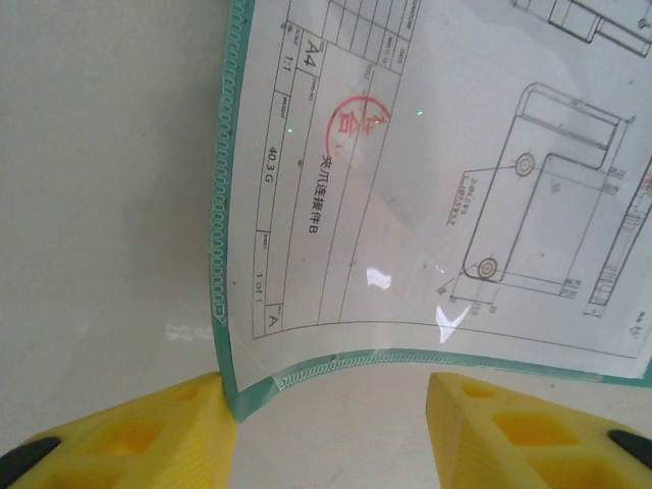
quick q: pixel (489, 388) farther from cam than pixel (535, 275)? Nope
How much greater is the camera distance to pixel (545, 285) than to pixel (174, 33) (cm)? Reply in plain English. Around 5.8 centimeters deeper.
Estimate how far from the lens pixel (387, 197) is. In cm, please. Reply in plain English. It's about 13.0 centimeters away.
What is the distance between the camera and pixel (69, 276) (cm)? Reply in plain English. About 11.5 centimeters from the camera.
distance from camera to pixel (24, 431) (cm)? Reply in plain English. Looks like 12.3 centimeters.
